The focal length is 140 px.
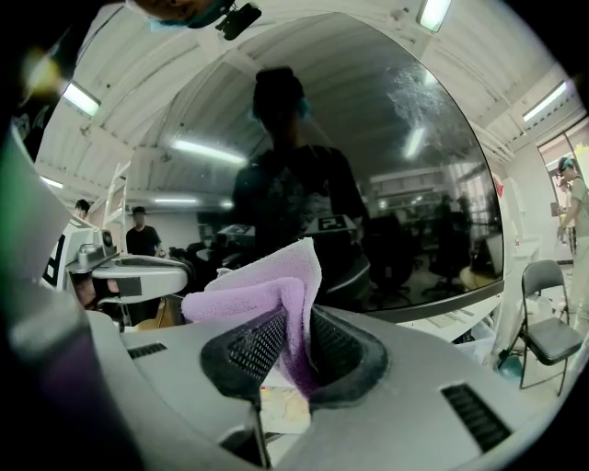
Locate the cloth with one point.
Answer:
(261, 287)

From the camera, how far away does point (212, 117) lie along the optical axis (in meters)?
1.352

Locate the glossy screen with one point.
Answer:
[387,175]
